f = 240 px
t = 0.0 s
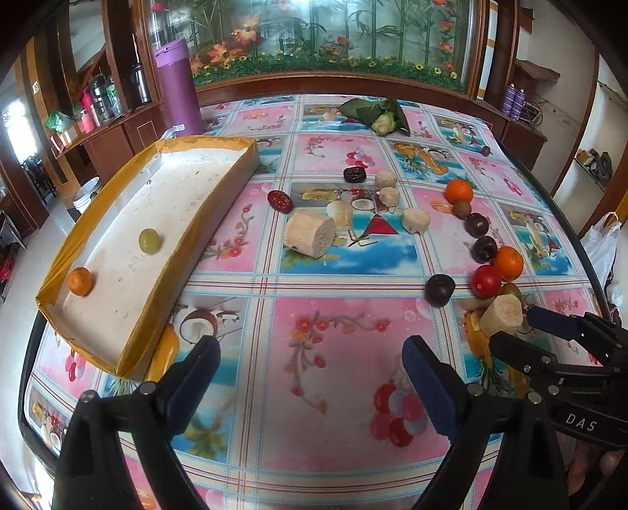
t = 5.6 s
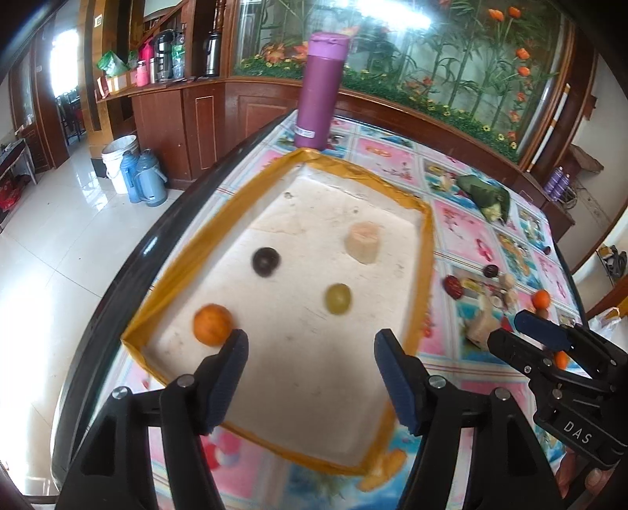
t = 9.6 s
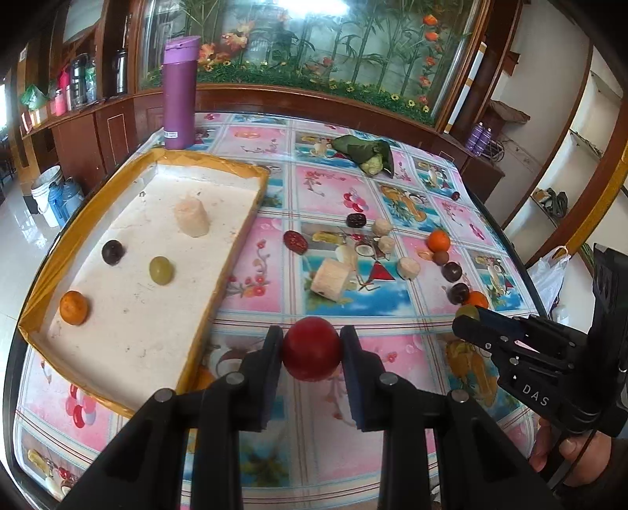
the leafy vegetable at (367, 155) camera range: 0.405 metres
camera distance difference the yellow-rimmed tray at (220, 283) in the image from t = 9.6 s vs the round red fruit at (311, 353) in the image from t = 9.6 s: 0.076 metres
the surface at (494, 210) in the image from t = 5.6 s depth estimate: 0.350 metres
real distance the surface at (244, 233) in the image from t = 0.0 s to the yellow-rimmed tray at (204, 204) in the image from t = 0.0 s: 0.050 metres
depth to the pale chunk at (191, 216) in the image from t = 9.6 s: 0.220 metres
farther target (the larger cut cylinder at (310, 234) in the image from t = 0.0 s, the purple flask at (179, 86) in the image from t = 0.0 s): the purple flask
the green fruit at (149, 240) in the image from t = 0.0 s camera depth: 0.200 metres
